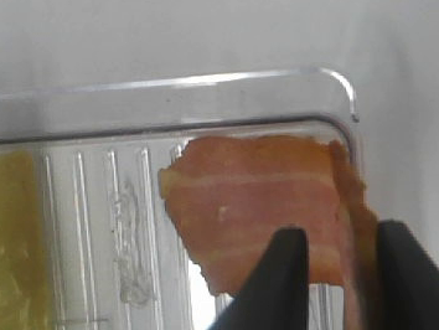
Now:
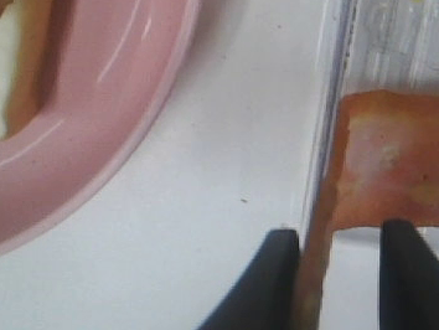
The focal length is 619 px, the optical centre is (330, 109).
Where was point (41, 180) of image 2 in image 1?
out of view
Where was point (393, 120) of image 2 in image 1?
out of view
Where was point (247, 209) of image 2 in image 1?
out of view
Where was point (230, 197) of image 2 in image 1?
out of view
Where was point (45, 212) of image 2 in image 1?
out of view
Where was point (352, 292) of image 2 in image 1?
out of view
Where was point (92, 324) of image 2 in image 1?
out of view
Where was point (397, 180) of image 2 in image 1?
out of view
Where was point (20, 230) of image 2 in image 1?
out of view
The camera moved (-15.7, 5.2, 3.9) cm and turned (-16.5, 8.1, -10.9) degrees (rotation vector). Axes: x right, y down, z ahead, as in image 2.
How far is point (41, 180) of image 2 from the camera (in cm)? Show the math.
Same point in image 1: out of view, so can't triangulate
Depth ≈ 17.2 cm
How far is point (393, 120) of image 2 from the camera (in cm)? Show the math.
Same point in image 1: out of view, so can't triangulate
Depth ≈ 17.2 cm
